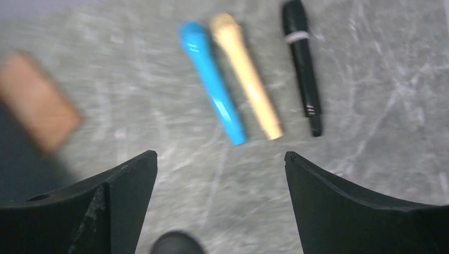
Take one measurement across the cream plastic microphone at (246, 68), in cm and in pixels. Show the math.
True span ≈ 23.8 cm
Edge pixels: (217, 15), (282, 135)
Span in the image = sqrt((282 - 217)^2 + (135 - 15)^2) = 136 px
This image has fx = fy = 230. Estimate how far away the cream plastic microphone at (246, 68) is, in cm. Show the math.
Depth = focal length * true span / span in the image = 230 * 23.8 / 136 = 40.2 cm
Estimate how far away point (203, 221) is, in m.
0.422
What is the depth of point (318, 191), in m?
0.090
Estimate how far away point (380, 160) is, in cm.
38.4
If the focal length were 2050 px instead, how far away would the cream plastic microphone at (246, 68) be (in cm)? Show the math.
Depth = focal length * true span / span in the image = 2050 * 23.8 / 136 = 358.8 cm
